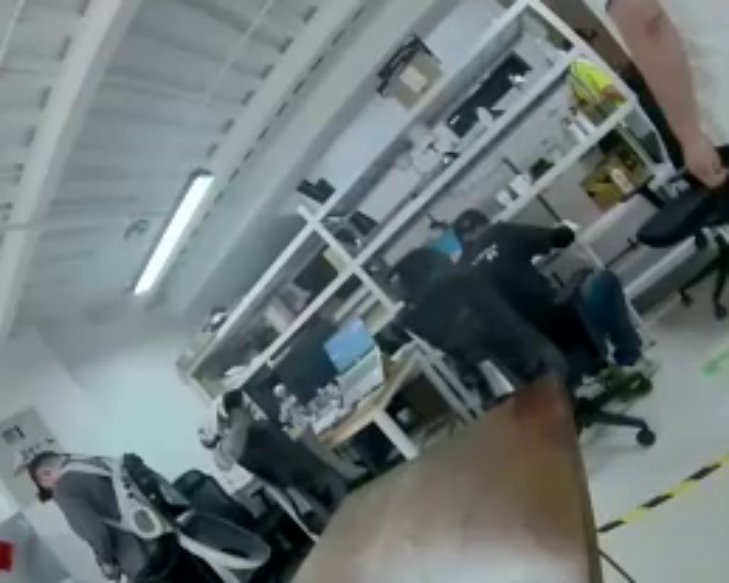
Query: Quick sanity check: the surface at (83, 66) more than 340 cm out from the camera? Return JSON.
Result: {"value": false}
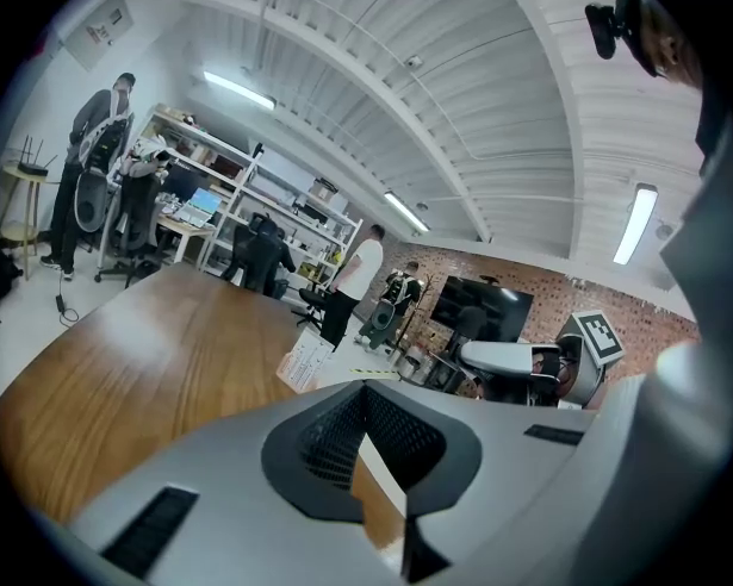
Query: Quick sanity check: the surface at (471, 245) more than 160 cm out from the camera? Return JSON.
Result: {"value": true}
